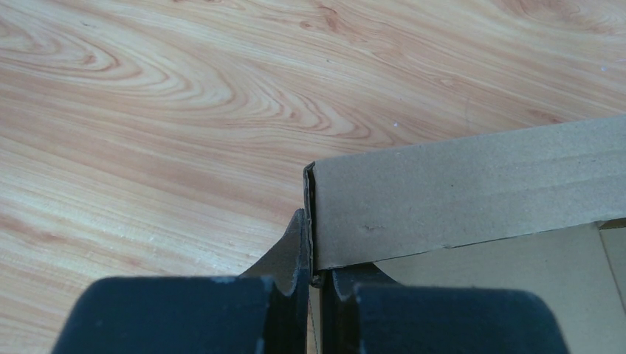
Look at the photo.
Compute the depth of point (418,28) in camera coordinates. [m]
Maybe 0.249 meters.
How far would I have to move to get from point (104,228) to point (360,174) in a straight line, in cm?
About 18.8 centimeters, straight-line.
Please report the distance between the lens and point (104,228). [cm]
About 20.2 centimeters from the camera.
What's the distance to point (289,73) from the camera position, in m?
0.233 meters, roughly.
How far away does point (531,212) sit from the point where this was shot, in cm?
9.1 centimeters, roughly.
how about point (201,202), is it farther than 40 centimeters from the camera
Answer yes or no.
No.
